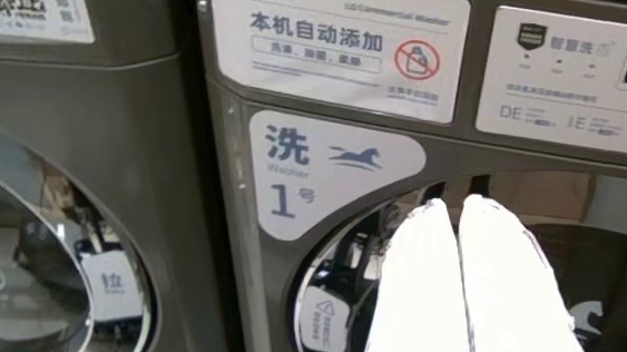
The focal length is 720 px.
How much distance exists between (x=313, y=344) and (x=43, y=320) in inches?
13.29

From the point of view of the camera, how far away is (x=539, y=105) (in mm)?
516

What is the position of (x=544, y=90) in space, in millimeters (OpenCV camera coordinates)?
(164, -61, 507)

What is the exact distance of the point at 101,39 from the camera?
2.003 ft

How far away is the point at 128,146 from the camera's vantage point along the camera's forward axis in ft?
2.242

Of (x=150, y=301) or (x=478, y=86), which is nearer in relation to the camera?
(x=478, y=86)

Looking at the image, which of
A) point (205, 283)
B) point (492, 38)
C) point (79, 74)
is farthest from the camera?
point (205, 283)

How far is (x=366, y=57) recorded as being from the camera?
532 mm

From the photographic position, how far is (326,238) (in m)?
0.672

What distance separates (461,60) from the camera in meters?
0.512

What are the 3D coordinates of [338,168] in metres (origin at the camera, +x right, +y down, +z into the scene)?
(0.022, -0.006, 0.609)

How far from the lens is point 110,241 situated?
2.532 feet

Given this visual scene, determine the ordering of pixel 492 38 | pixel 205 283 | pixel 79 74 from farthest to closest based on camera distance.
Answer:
pixel 205 283, pixel 79 74, pixel 492 38

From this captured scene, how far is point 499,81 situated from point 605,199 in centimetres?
14.4

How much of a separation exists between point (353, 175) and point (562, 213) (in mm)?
178

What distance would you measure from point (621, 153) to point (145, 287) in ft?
1.734

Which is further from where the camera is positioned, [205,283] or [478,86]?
[205,283]

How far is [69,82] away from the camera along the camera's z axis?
64.4cm

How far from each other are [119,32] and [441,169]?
0.913ft

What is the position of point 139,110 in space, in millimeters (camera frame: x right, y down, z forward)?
(-149, -55, 660)

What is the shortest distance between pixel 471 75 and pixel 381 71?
0.066 metres

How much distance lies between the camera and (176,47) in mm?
636

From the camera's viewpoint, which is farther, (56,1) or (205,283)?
(205,283)
